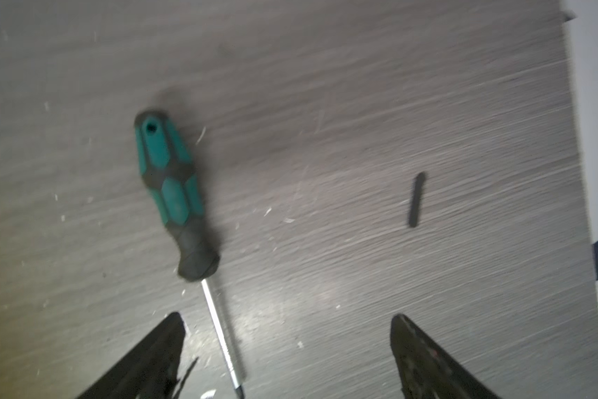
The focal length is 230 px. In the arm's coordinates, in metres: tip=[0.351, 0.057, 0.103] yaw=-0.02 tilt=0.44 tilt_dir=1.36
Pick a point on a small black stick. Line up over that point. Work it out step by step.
Small black stick: pixel (417, 199)
Going straight down, the gripper lands at: (287, 255)
Error right in the image ≈ 0.107 m
Error up in the image ≈ 0.041 m
Image right, in the arm's axes = (cos(yaw), sin(yaw)) = (cos(-0.02), sin(-0.02)) = (1.000, -0.020)
Image up, in the arm's axes = (-sin(yaw), cos(yaw)) = (0.020, 1.000)
Move = error right · image right + error up · image up = 0.107 · (1.000, -0.020) + 0.041 · (0.020, 1.000) = (0.108, 0.039) m
Target = tip + move = (0.351, 0.057) + (0.108, 0.039) = (0.459, 0.096) m
Distance to move = √(0.108² + 0.039²) = 0.115 m
Lined up before moving (within 0.02 m)? 0.115 ≥ 0.02, so no
